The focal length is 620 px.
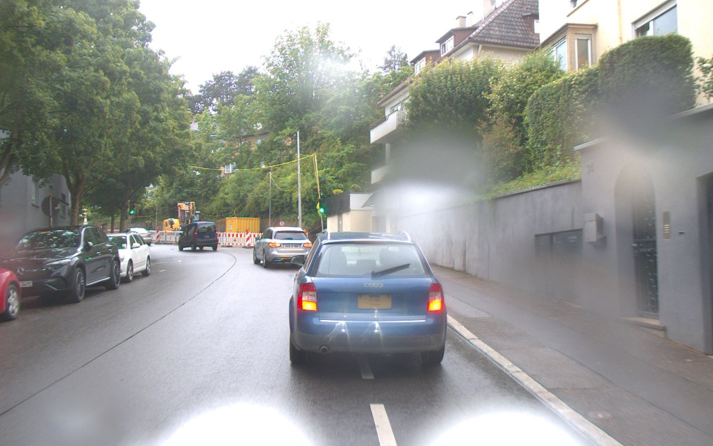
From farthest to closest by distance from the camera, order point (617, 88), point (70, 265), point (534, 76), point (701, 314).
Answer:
1. point (534, 76)
2. point (70, 265)
3. point (617, 88)
4. point (701, 314)

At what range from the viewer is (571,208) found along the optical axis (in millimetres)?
11185

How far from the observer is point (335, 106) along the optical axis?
54.0m

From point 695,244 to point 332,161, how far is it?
1745 inches

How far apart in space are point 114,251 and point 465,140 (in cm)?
1225

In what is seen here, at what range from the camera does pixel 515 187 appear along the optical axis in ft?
48.4

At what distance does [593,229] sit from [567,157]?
3963 millimetres

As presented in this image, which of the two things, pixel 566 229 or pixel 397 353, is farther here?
pixel 566 229

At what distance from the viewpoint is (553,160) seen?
14189 mm

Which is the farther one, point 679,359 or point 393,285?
point 679,359

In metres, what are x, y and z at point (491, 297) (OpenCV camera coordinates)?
(2.66, 1.39, 12.24)

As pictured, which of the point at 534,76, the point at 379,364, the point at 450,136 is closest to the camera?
the point at 379,364

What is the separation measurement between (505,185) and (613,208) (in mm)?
6016

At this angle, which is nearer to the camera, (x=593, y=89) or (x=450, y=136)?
(x=593, y=89)

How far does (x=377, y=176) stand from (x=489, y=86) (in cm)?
2265

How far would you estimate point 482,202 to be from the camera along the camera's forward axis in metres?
16.4

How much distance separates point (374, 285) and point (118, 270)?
491 inches

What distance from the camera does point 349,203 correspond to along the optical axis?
1461 inches

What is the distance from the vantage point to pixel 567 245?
11222 millimetres

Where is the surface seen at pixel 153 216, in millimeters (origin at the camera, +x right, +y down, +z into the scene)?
(-24538, -787, 75491)

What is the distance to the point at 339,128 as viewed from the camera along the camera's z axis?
52.6 meters

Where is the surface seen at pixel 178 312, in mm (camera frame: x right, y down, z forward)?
(-3113, 1502, 10960)

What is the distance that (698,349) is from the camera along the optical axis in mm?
7236
